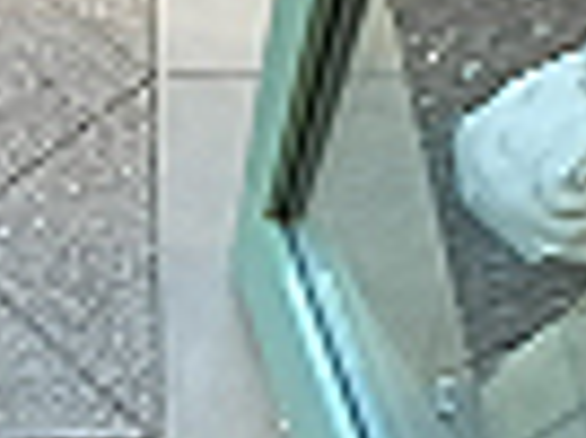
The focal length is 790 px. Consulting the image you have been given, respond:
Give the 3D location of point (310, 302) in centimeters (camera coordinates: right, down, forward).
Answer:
(2.1, 10.4, 98.2)

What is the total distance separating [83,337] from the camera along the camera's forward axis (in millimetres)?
1075

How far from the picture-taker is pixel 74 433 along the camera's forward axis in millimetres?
997

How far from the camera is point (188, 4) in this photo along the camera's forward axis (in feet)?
4.85

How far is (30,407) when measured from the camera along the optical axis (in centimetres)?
100.5

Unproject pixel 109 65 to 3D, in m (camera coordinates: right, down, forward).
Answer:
(-0.320, -0.266, 1.371)

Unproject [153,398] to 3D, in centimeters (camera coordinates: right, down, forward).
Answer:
(-18.8, 24.1, 104.1)

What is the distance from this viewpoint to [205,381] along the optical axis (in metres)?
1.05

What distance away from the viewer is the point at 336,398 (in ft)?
3.10

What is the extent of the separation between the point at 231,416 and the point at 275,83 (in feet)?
1.44

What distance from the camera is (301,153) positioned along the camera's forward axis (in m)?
0.93

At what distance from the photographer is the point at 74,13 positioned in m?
1.44

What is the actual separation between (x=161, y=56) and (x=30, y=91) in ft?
0.78

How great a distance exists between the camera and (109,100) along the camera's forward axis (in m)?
1.33
